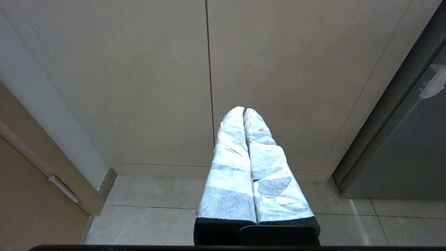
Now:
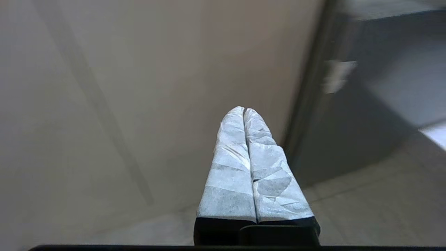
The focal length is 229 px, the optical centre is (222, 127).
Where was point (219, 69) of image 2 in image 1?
[313, 55]
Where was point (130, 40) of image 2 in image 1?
[247, 15]
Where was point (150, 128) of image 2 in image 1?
[236, 96]
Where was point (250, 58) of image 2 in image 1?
[345, 49]
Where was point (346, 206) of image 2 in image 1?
[406, 231]
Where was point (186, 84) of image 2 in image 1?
[280, 62]
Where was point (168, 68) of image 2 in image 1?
[269, 45]
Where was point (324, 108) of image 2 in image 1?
[409, 115]
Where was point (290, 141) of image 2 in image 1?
[359, 144]
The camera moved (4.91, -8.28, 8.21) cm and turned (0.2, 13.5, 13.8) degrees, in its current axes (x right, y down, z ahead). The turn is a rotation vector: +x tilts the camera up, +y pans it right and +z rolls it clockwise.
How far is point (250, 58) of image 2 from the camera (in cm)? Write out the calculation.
In image 1: (345, 49)
Lens distortion: small
Without the rotation = (345, 49) rotated by (-0.2, -13.5, -13.8) degrees = (263, 37)
Disparity in y = 37 - 58 = -21 px
Pixels from centre = 37 - 127 = -90 px
Depth = (focal length · move down - pixels from centre · move ahead) / disparity = (229 · (-8.28) - (-90) · 8.21) / (-21) = (-1896.12 - (-738.9)) / (-21) = -1157.22 / (-21) = 55.1 cm
